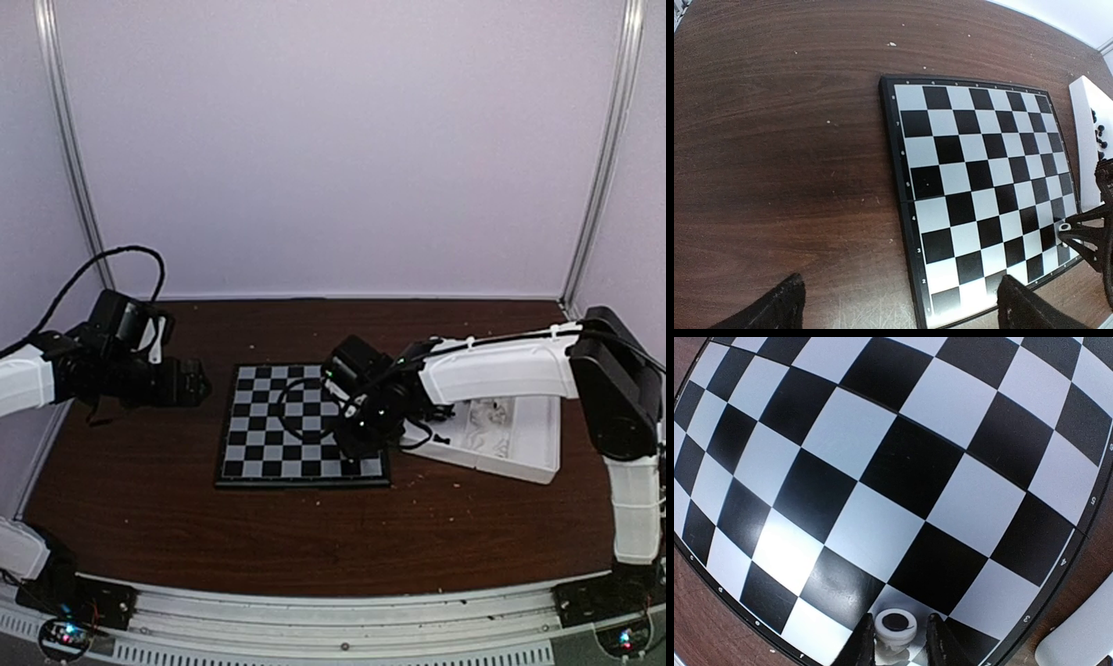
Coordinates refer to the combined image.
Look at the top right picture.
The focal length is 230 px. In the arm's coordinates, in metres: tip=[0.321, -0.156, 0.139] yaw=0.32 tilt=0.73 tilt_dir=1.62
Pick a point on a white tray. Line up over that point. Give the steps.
White tray: at (1085, 102)
Where the gripper would land: (871, 258)
Gap right in the picture ≈ 0.372 m
Gap up in the picture ≈ 0.235 m
Picture right, in the arm's axes = (cos(yaw), sin(yaw)) = (cos(0.32), sin(0.32)) = (0.949, 0.315)
Picture up, in the arm's axes = (-sin(yaw), cos(yaw)) = (-0.315, 0.949)
Move = gap right · picture right + gap up · picture up = 0.372 · (0.949, 0.315) + 0.235 · (-0.315, 0.949) = (0.279, 0.340) m
New position = tip + move = (0.321, -0.156) + (0.279, 0.340) = (0.600, 0.184) m
Distance to move = √(0.279² + 0.340²) = 0.440 m
Lined up before the move (within 0.02 m)? 0.440 ≥ 0.02, so no
